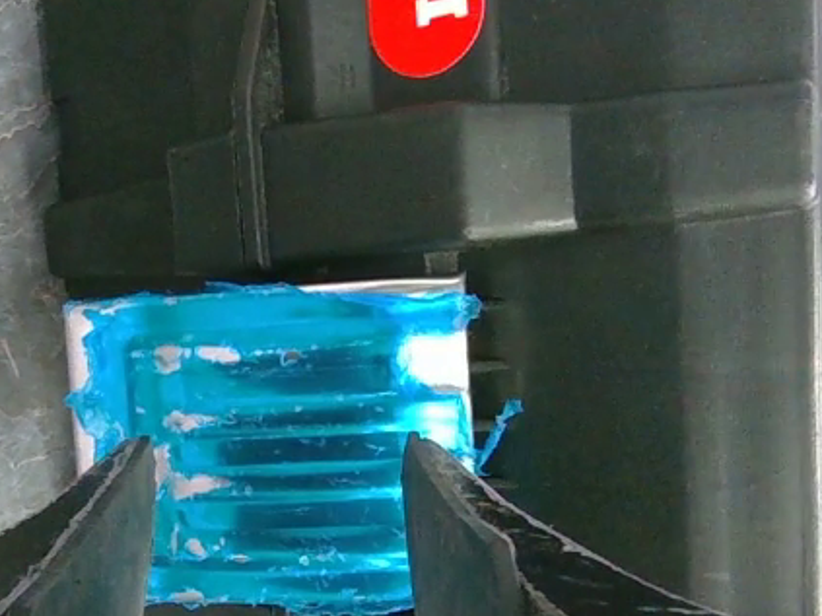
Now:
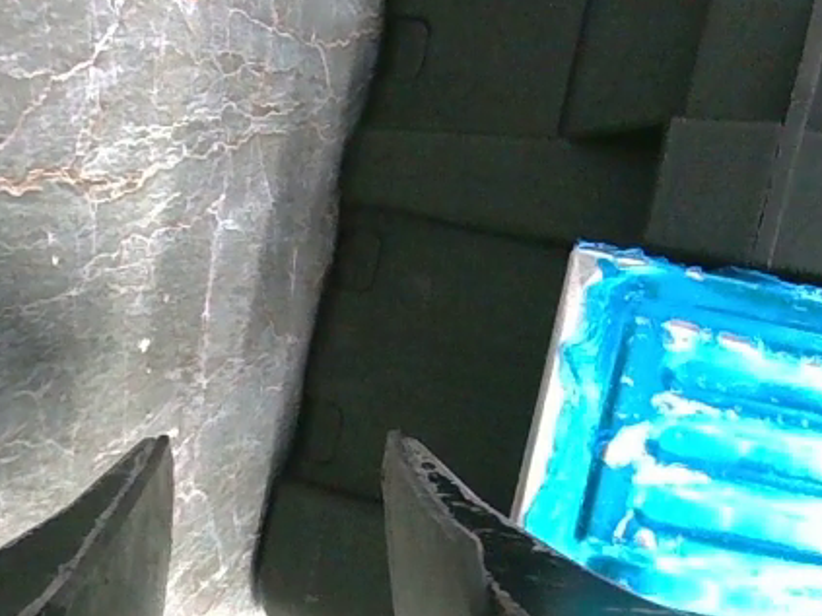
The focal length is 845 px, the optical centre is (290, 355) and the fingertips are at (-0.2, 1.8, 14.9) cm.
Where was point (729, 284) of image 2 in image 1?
[198, 300]
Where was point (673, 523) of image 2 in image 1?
[213, 527]
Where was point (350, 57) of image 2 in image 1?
[9, 156]
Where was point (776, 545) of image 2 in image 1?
[313, 527]
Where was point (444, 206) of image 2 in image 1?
[105, 265]
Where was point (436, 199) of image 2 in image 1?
[100, 259]
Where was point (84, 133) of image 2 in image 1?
out of view
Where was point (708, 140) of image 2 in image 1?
[193, 163]
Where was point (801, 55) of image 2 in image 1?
[239, 63]
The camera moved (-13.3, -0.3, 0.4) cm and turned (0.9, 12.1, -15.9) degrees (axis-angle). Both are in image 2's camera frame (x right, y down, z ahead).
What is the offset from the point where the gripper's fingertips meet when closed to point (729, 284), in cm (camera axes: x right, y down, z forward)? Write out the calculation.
Same point in image 1: (198, 300)
Lens distortion: small
Corrected for the turn = (198, 300) rotated by (-0.9, -12.1, 15.9) degrees = (31, 262)
Parallax in x = 31 - 729 = -698 px
Pixels from centre = 31 - 290 = -259 px
Depth = (focal length * move right - pixels from centre * move ahead) / parallax = (845 * (-13.3) - (-259) * 0.4) / (-698) = (-11238.5 - (-103.6)) / (-698) = -11134.9 / (-698) = 16.0 cm
Right of the camera = (x - centre x) * depth / focal length = (729 - 290) * 16.0 / 845 = 8.3 cm
Down from the camera = (y - centre y) * depth / focal length = (284 - 355) * 16.0 / 845 = -1.3 cm
Offset = (right, down, depth) - fingertips = (8.3, -1.3, 16.0) - (-0.2, 1.8, 14.9) = (8.5, -3.1, 1.1) cm
Would the fingertips close on that exact spot? no
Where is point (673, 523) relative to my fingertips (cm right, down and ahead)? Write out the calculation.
Same point in image 1: (213, 527)
Lens distortion: small
Corrected for the turn = (213, 527) rotated by (-0.9, -12.1, 15.9) degrees = (-21, 495)
Parallax in x = -21 - 673 = -694 px
Pixels from centre = -21 - 290 = -311 px
Depth = (focal length * move right - pixels from centre * move ahead) / parallax = (845 * (-13.3) - (-311) * 0.4) / (-694) = (-11238.5 - (-124.4)) / (-694) = -11114.1 / (-694) = 16.0 cm
Right of the camera = (x - centre x) * depth / focal length = (673 - 290) * 16.0 / 845 = 7.3 cm
Down from the camera = (y - centre y) * depth / focal length = (523 - 355) * 16.0 / 845 = 3.2 cm
Offset = (right, down, depth) - fingertips = (7.3, 3.2, 16.0) - (-0.2, 1.8, 14.9) = (7.5, 1.4, 1.1) cm
Would the fingertips close on that exact spot? no
